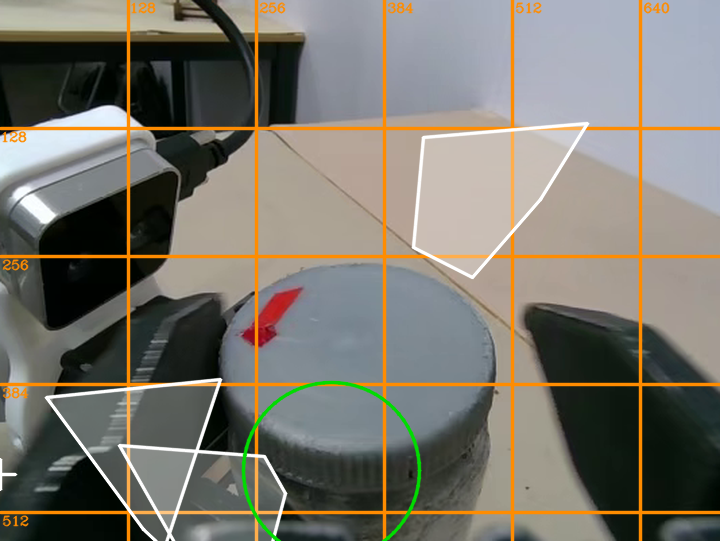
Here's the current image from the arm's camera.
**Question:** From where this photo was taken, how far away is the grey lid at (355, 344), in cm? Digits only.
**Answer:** 8.9

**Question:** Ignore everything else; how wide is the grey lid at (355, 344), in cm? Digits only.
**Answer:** 4.3

